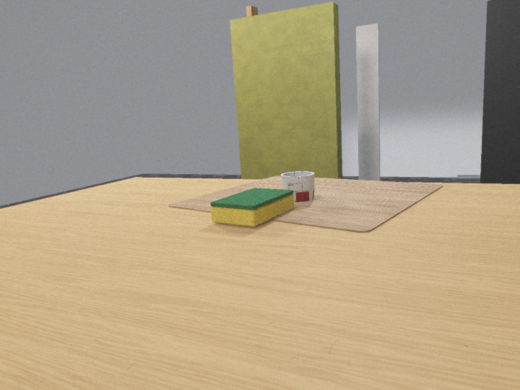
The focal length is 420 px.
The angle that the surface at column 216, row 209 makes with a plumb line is 2°.
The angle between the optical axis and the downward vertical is 79°.
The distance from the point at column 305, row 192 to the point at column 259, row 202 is 13cm.
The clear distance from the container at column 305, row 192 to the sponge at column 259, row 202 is 3cm.
